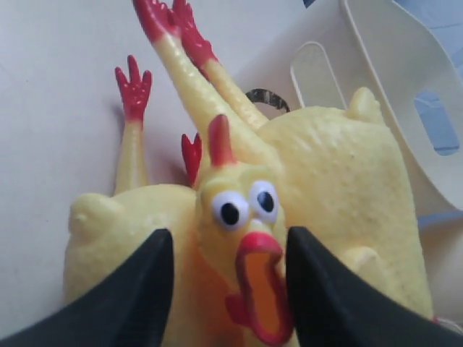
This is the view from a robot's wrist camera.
**Starting from the centre of the picture, which direction leads toward the red feet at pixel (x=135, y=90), left or right?**
left

**Starting from the middle of the photo, should the arm slide right or left to avoid the red feet?**
right

